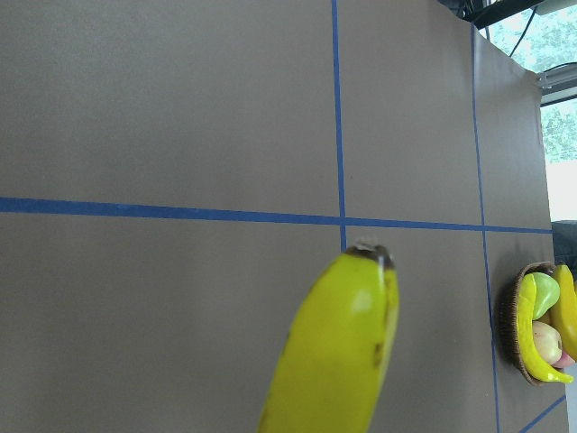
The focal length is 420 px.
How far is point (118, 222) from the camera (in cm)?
33.2
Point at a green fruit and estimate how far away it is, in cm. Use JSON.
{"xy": [547, 288], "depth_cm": 77.6}
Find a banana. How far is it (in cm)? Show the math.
Pixel: (334, 361)
Endpoints: (290, 330), (387, 360)
Size in pixels = sqrt((387 - 290)^2 + (360 - 330)^2) = 102 px
Actual size ≈ 3.7 cm
Depth = focal length * actual size / size in pixels = 420 * 3.7 / 102 = 15.2 cm
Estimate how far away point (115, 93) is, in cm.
34.0
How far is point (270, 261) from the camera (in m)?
0.432
